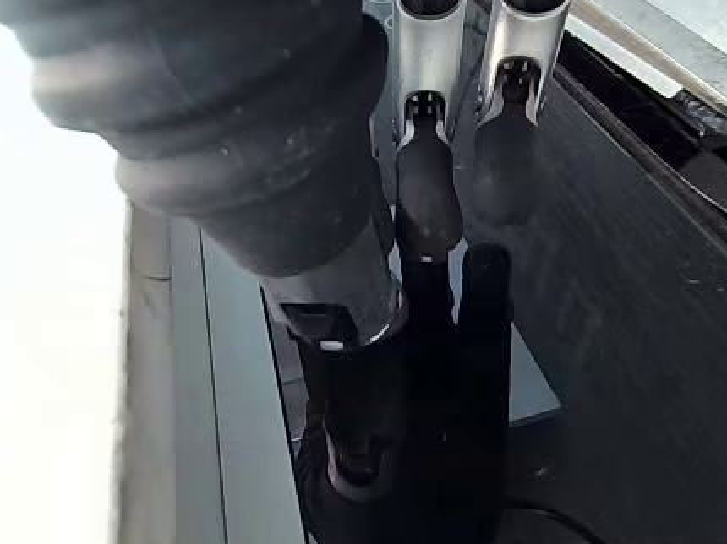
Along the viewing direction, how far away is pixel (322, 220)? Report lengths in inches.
Pixel (322, 220) sits about 2.4 inches away.
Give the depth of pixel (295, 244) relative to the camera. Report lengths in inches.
Close to 2.4 inches.
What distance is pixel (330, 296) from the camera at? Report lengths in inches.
2.8 inches.
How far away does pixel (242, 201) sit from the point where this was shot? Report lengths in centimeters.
Maybe 5.5 centimeters.
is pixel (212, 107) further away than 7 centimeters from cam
No
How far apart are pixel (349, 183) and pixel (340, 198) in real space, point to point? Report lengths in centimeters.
approx 0.2 centimeters
